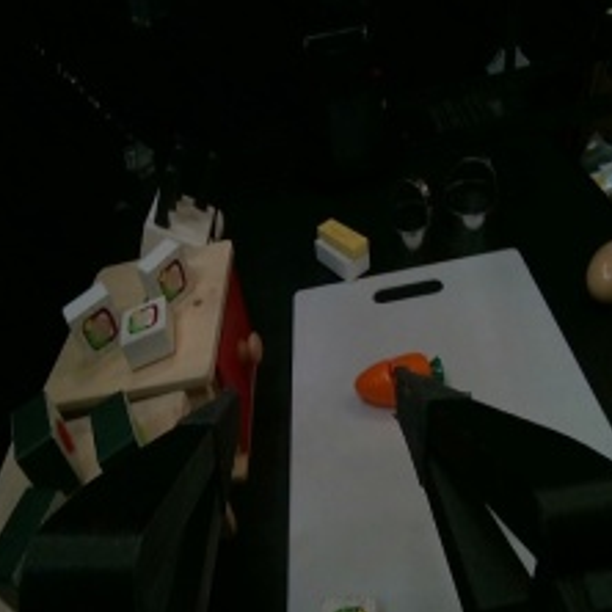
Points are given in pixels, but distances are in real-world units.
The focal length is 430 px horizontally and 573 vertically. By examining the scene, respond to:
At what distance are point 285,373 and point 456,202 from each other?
0.251 meters

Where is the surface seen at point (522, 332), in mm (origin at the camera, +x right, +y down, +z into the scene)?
(188, 17, 371)

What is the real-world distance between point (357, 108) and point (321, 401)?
0.346 meters

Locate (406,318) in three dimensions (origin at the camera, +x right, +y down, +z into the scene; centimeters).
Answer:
(9.5, 0.9, 40.8)

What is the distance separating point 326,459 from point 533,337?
0.195 meters

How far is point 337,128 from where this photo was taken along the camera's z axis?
0.594m

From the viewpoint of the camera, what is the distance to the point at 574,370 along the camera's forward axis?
1.110 feet

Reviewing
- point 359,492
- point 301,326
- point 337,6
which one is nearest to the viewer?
point 359,492

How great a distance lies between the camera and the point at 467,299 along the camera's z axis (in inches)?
16.10

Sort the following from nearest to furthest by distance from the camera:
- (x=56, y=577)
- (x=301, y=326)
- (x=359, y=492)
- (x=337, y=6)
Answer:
(x=56, y=577), (x=359, y=492), (x=301, y=326), (x=337, y=6)

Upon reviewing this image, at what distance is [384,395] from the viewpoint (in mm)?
335

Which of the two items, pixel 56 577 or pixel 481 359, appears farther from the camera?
pixel 481 359

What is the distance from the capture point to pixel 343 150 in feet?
1.973

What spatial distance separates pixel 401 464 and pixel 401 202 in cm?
25.4

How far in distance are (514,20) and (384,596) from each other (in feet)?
2.296

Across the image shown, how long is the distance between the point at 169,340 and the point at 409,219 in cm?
29.8

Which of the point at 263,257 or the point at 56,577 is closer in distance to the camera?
the point at 56,577

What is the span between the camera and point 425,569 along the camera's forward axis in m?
0.264

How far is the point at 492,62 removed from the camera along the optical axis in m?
0.719

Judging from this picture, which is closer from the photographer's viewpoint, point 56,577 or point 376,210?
point 56,577

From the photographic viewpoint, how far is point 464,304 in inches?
15.96

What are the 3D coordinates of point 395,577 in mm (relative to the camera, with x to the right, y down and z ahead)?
(56, 128, 264)

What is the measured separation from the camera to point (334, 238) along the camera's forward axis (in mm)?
474
